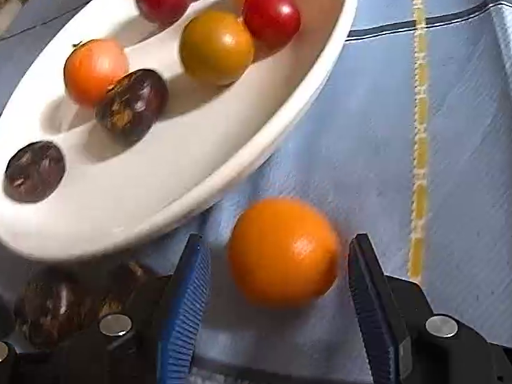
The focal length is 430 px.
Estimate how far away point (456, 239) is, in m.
0.130
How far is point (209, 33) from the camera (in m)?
0.192
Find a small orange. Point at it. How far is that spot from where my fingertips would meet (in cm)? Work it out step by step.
Where the fingertips would meet: pixel (284, 255), depth: about 12.9 cm
Small orange: pixel (283, 252), depth: about 11.1 cm
Ahead = object depth - fingertip depth = 11.1 - 12.9 = -1.8 cm
Right of the fingertips: about 0.0 cm
Down from the fingertips: about -0.6 cm
Total distance = sqrt(ahead^2 + right^2 + down^2) = sqrt((-1.8)^2 + 0.0^2 + (-0.6)^2) = 1.9 cm
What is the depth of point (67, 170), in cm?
23.3
